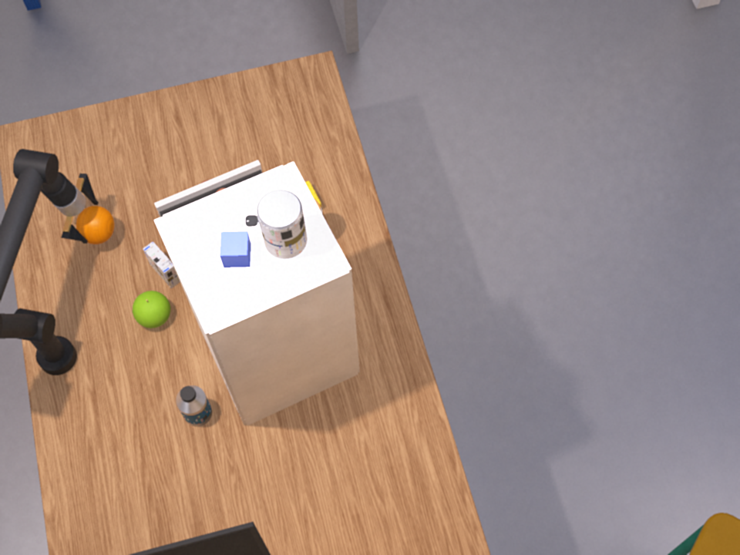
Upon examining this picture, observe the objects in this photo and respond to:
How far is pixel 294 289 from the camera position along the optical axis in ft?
5.576

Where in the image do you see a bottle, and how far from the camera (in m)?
(193,405), 2.017 m

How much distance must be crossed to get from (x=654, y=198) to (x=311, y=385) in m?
1.473

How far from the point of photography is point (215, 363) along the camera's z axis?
7.079ft

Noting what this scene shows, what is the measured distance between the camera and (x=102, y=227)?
2193mm

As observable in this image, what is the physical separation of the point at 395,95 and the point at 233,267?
5.498 ft

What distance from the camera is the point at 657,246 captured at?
9.870ft

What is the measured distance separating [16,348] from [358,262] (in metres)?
1.193

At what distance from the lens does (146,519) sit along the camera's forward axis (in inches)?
79.38

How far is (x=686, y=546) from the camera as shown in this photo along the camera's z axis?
7.860ft

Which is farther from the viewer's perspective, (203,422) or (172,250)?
(203,422)

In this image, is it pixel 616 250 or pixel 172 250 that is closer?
pixel 172 250

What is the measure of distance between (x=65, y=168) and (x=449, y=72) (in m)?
1.390

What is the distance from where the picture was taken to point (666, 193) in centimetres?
308.6

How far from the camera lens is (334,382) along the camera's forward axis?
2.117 m

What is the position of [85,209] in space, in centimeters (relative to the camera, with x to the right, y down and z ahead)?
(-60.9, -14.6, 220.5)

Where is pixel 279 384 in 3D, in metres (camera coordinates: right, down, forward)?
(-0.175, 0.206, 1.987)

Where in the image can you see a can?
(282,223)
